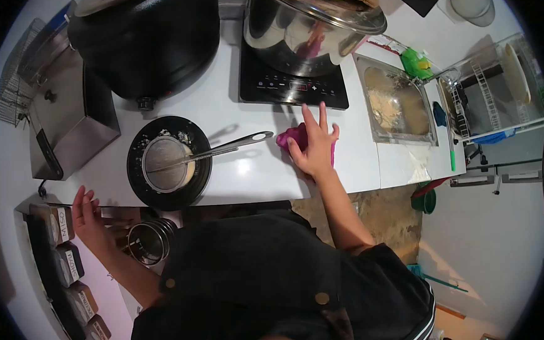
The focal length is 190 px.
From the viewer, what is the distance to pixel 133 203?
390 mm

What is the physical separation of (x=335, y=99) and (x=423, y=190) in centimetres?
155.8

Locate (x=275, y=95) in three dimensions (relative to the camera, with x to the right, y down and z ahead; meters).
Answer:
(0.010, -0.171, 0.417)

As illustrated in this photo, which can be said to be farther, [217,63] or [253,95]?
[217,63]

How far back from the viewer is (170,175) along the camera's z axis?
1.246 feet

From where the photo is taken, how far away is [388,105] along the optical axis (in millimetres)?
770

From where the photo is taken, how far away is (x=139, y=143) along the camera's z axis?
34.1 centimetres

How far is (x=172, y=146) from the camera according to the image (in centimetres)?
37.6

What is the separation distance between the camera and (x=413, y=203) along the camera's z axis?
1.483 metres

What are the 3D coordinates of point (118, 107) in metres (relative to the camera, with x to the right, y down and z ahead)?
(-0.434, -0.178, 0.392)

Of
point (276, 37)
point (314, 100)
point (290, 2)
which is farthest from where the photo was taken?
point (314, 100)

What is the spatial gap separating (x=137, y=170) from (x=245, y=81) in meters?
0.314

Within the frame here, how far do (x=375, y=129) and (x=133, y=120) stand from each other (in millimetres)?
721

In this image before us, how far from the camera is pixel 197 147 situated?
1.274 ft

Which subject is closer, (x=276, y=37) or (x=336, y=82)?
(x=276, y=37)

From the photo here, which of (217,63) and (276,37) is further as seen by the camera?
(217,63)

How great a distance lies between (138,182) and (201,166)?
0.495 feet

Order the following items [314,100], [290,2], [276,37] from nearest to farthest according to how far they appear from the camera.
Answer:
[290,2]
[276,37]
[314,100]

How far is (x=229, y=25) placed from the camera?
46.9cm

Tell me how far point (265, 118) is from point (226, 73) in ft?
0.547

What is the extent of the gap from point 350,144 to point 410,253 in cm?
182.1

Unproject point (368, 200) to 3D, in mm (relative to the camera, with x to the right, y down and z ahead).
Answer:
(806, 251, 1439)

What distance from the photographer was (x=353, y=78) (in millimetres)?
533
